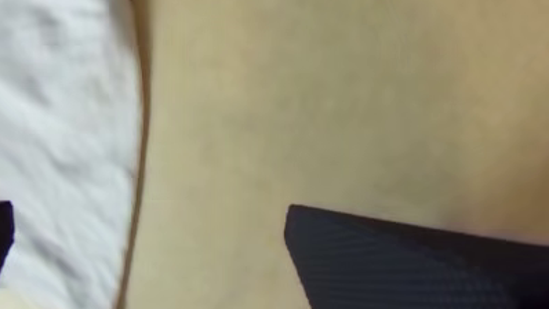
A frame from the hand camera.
### Could you estimate how far point x=512, y=203 is from the camera? Round it.
23cm

### Point x=145, y=239 or point x=105, y=15: which one is farther away from the camera?
Point x=145, y=239

### between point x=79, y=159 and point x=141, y=308 which is further from camera
Point x=141, y=308

### Depth to point x=170, y=157, please. Round it.
23cm

### Estimate how far from the lens point x=185, y=15 is. Round it.
20cm

### Please compute the straight-line distance between point x=145, y=239 and point x=141, y=308. Round it.
5cm

### If you measured straight from point x=512, y=203 to point x=185, y=15 with a ruler, what would you get? Round it.
19cm

